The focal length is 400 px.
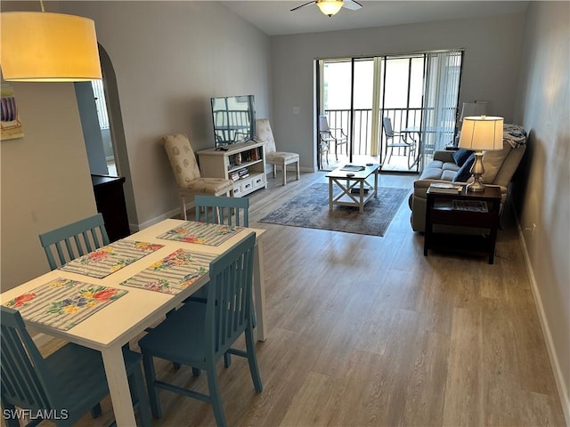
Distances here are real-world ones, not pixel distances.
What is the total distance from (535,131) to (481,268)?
1505 mm

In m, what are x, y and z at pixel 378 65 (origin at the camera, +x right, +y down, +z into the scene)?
(1.88, -3.00, 7.98)

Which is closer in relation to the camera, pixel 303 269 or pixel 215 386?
pixel 215 386

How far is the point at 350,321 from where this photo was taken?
8.64 ft

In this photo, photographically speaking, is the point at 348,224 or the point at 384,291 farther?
the point at 348,224

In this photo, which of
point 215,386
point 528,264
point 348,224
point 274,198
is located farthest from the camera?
point 274,198

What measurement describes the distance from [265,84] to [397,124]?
3.09 m

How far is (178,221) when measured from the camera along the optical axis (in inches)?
97.8

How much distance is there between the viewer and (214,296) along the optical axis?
5.27 feet

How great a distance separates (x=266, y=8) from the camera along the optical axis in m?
5.59

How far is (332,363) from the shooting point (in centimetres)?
224

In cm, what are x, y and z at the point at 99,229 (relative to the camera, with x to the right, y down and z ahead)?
(-110, 9, 234)

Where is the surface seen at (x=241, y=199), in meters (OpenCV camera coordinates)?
(-0.26, -0.08, 2.42)

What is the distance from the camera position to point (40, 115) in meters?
2.49

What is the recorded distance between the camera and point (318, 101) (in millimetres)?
7156

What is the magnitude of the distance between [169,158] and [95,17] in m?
1.56

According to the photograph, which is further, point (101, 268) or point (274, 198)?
point (274, 198)

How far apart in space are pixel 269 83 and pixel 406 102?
2.83m

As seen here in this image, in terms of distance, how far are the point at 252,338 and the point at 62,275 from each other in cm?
94

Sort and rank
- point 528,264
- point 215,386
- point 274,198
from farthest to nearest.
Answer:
point 274,198 > point 528,264 > point 215,386

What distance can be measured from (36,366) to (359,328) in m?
1.82

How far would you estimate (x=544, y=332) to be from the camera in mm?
2385

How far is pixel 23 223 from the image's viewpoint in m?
2.45
